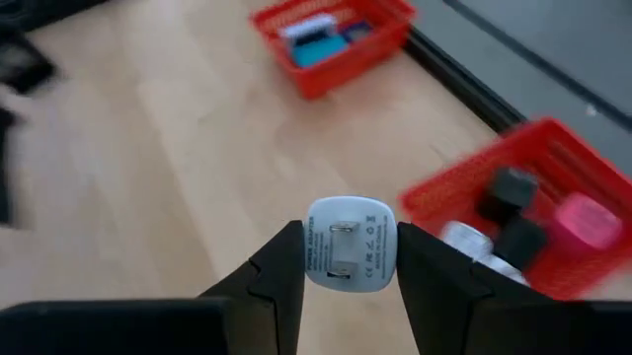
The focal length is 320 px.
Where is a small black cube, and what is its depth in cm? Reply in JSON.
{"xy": [512, 188], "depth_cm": 25.1}
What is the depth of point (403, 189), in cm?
30.2
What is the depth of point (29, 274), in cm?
29.0
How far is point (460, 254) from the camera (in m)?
0.078
